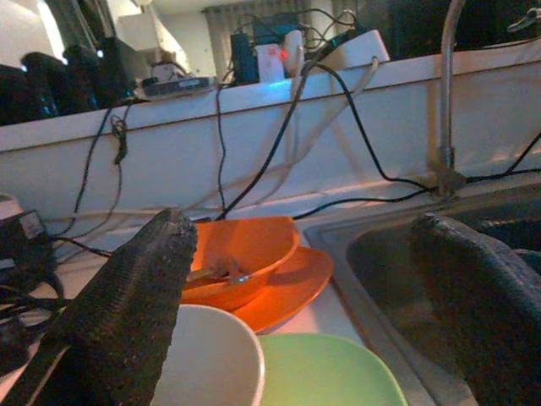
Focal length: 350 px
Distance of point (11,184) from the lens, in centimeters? 53 centimeters.
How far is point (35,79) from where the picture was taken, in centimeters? 54 centimeters.
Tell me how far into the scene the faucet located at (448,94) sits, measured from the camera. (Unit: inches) 20 inches.
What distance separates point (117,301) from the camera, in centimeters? 6 centimeters.
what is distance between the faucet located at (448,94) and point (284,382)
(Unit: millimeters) 473 millimeters.
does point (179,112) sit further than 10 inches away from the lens Yes.
